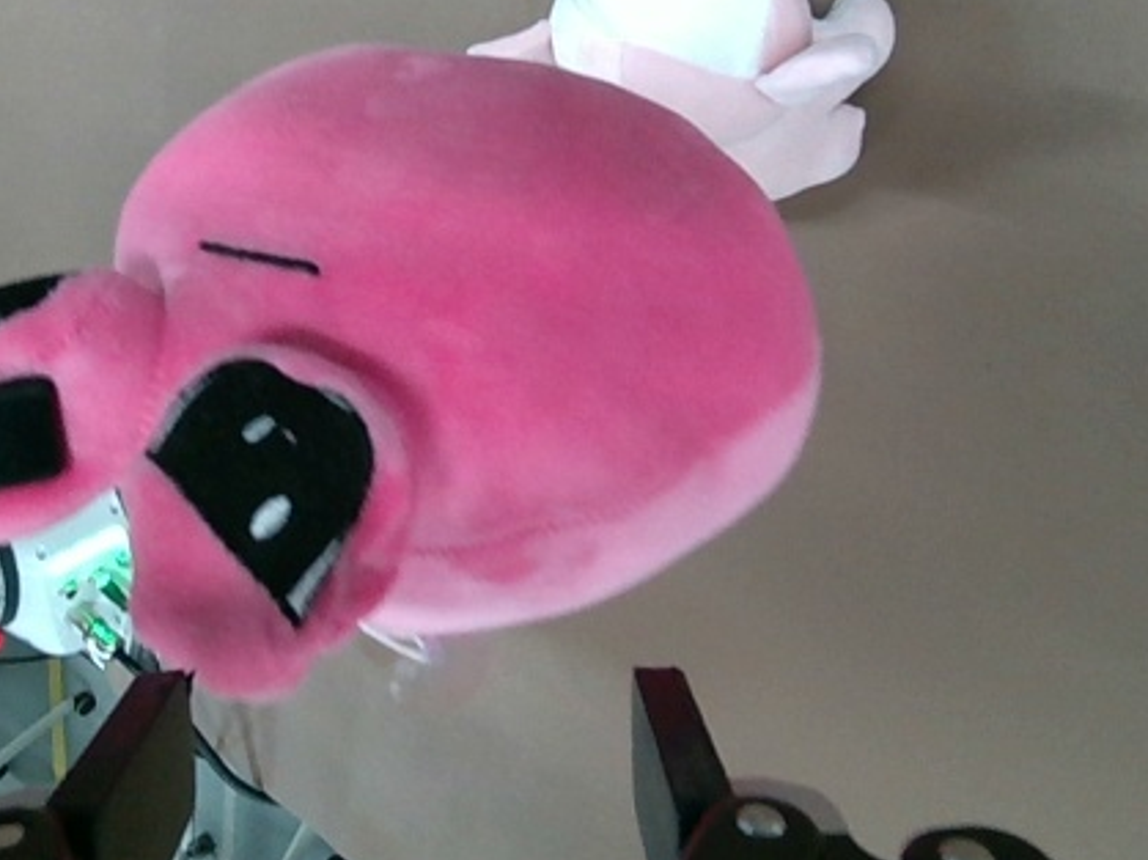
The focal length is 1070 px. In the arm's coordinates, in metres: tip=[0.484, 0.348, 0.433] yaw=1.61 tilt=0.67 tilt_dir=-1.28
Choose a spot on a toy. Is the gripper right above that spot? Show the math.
Toy: pixel (446, 344)
Going straight down, the gripper lands at: (585, 574)
Offset right in the picture ≈ -0.023 m
Offset up in the picture ≈ 0.045 m
Picture right, in the arm's axes = (cos(yaw), sin(yaw)) = (cos(1.61), sin(1.61)) = (-0.039, 0.999)
Picture up, in the arm's axes = (-sin(yaw), cos(yaw)) = (-0.999, -0.039)
Move = offset right × picture right + offset up × picture up = -0.023 × (-0.039, 0.999) + 0.045 × (-0.999, -0.039) = (-0.044, -0.025) m
Goal = tip + move = (0.484, 0.348) + (-0.044, -0.025) = (0.440, 0.323) m
Distance to move = √((-0.044)² + (-0.025)²) = 0.051 m
Lined up (within 0.02 m)? 0.051 ≥ 0.02, so no
